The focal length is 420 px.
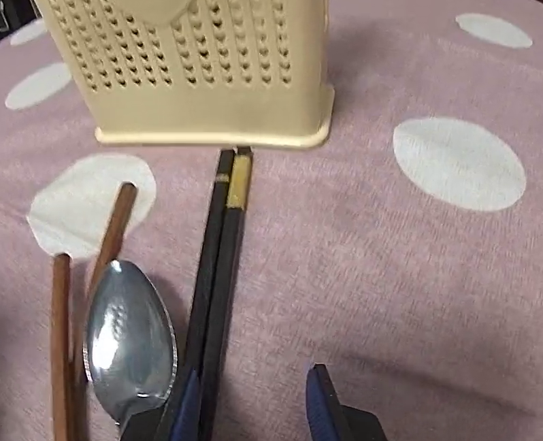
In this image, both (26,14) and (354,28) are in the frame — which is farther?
(26,14)

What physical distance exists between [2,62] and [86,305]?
37.5 centimetres

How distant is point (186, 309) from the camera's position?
15.3cm

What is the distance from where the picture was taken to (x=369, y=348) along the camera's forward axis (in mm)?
136

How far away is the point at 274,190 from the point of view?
18.8cm

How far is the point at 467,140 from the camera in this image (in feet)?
0.663

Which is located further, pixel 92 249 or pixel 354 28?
pixel 354 28

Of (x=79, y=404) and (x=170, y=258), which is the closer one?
(x=79, y=404)

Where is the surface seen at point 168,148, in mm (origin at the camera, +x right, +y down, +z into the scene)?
(-54, -39, 217)

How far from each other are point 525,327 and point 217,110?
0.547 feet

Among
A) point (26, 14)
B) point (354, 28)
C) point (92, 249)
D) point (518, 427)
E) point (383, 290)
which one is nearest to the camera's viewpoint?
point (518, 427)

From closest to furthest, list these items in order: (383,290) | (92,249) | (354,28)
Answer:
1. (383,290)
2. (92,249)
3. (354,28)

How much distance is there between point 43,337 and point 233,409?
0.282 feet

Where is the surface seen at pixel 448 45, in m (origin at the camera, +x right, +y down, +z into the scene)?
(0.133, -0.135, 0.276)

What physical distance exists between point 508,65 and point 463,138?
116 mm

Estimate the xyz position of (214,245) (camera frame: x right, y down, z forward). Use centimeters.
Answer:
(-2.3, 1.0, 16.6)

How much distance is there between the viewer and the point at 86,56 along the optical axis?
0.183m

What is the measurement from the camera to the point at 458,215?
0.560ft

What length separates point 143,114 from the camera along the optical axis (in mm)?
210

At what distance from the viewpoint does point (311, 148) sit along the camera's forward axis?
205mm

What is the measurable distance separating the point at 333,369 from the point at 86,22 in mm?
181

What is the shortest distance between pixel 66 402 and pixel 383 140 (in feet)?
0.605

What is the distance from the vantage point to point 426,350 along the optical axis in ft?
0.437
